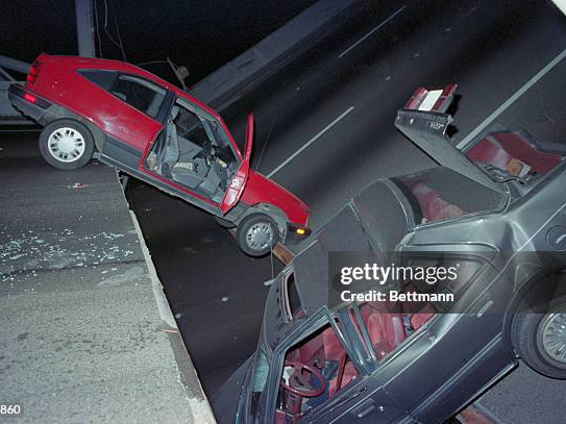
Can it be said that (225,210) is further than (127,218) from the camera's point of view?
Yes

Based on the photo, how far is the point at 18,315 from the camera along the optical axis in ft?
13.0

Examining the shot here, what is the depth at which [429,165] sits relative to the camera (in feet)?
29.8

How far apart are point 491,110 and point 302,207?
185 inches

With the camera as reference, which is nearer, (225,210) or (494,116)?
(225,210)

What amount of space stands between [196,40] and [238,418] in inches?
690

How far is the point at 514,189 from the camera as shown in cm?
373

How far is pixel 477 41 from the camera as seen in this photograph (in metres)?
13.6

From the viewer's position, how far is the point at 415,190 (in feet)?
14.6

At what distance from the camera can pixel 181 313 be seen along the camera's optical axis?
6.73 meters

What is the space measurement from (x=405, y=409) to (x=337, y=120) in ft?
31.4

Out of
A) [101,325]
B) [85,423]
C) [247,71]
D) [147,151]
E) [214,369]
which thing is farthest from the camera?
[247,71]

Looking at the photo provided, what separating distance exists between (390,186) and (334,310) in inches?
52.9

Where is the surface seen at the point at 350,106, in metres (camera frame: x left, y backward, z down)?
(-1.76, -12.80, -2.74)

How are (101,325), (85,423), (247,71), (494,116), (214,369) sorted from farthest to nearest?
(247,71) > (494,116) > (214,369) > (101,325) > (85,423)

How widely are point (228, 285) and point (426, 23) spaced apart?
1254 centimetres

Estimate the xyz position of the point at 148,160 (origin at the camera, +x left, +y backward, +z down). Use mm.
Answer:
(2087, -7545, -793)

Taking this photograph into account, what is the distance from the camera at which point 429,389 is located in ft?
11.3

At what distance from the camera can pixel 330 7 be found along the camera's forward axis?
19616 mm

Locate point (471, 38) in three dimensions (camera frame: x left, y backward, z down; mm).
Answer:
(-5330, -13972, -4922)

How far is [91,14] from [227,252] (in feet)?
25.4

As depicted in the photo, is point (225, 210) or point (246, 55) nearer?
point (225, 210)

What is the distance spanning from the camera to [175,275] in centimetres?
755
